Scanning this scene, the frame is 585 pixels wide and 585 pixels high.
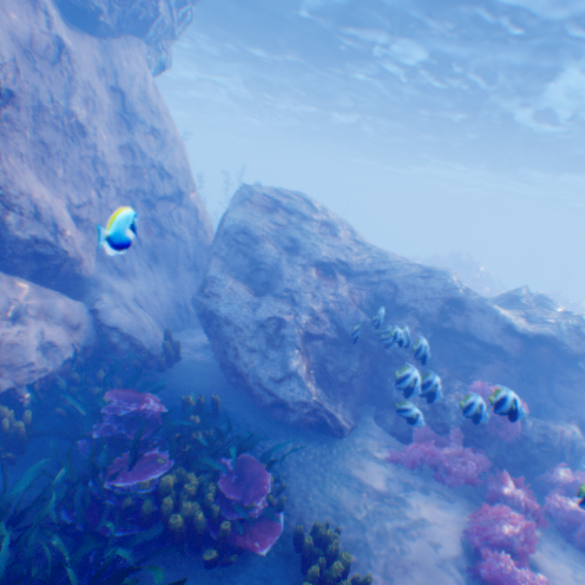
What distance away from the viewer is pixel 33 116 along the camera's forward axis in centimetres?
938

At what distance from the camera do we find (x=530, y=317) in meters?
12.1

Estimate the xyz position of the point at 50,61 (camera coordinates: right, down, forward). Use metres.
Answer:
(-4.90, -4.72, 9.76)

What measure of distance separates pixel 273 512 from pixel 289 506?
456mm

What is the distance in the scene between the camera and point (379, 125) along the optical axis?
3378 cm

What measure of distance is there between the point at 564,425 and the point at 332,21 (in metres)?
17.1

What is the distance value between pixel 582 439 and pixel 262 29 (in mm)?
20895

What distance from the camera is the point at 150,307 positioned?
437 inches

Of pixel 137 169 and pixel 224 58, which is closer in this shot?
pixel 137 169

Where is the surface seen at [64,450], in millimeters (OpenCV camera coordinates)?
(-3544, 2498, 7306)

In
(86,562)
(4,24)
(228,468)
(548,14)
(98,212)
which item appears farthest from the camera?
(548,14)

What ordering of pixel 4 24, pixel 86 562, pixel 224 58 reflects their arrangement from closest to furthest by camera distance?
pixel 86 562, pixel 4 24, pixel 224 58

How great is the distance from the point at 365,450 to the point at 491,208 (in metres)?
75.0

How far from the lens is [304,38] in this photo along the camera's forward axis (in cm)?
2065

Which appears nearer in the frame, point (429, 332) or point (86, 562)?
point (86, 562)

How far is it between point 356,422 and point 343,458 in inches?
55.9

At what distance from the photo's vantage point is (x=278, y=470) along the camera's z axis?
7.23 m

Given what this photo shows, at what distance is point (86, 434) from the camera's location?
23.3ft

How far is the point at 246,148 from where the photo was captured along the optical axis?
69.9 metres

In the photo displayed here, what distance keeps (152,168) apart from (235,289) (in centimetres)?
488

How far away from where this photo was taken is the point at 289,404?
8549 mm

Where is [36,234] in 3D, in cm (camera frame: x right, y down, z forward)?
(-453, -102, 849)
